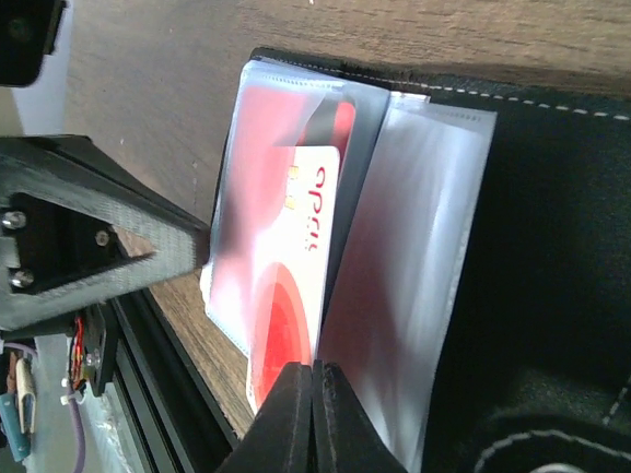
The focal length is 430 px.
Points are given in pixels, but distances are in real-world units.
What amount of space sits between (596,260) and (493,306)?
0.074 feet

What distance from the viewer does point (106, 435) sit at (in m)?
0.32

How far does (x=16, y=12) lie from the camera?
14.3cm

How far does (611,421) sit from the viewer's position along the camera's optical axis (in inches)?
2.96

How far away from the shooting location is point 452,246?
8.8 cm

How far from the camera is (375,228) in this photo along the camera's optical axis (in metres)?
0.11

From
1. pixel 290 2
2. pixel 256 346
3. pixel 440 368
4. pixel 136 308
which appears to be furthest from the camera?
pixel 136 308

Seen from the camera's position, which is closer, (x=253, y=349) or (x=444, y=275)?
(x=444, y=275)

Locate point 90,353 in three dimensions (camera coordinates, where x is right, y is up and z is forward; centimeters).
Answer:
(-17.9, -9.3, 33.2)

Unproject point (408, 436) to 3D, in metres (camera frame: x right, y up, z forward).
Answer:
(0.021, -0.045, 0.097)

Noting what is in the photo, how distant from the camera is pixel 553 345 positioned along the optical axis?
83 millimetres

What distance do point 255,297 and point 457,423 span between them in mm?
67

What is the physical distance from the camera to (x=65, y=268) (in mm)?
166

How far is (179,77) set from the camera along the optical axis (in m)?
0.23

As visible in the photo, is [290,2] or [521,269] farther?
[290,2]

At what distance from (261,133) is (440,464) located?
0.353 ft

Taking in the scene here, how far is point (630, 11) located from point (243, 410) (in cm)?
17.3

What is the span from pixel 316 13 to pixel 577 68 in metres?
0.09

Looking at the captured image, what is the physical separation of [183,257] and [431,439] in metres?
0.09

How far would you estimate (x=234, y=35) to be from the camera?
18.6 centimetres

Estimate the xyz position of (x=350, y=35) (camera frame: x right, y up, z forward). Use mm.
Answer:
(11, 62, 130)

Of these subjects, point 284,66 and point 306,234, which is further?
point 284,66

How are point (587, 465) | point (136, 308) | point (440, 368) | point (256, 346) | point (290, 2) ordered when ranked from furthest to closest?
point (136, 308) > point (290, 2) > point (256, 346) > point (440, 368) > point (587, 465)
